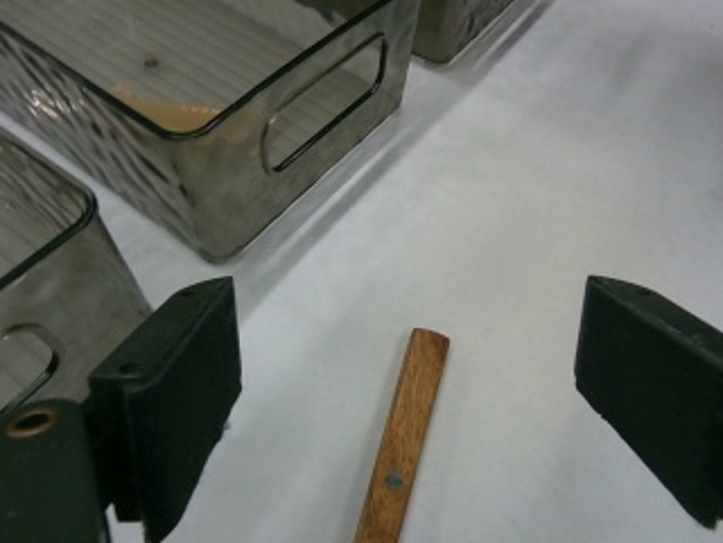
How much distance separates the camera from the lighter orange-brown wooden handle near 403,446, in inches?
Roughly 6.8 in from the viewpoint.
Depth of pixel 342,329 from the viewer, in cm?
20.8 cm from the camera.
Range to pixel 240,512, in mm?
Its depth is about 168 mm.
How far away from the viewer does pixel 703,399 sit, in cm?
Pixel 703,399 sits about 6.8 cm away.
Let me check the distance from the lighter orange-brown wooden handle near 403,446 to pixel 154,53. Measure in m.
~0.261 m
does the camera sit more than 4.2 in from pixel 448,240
yes
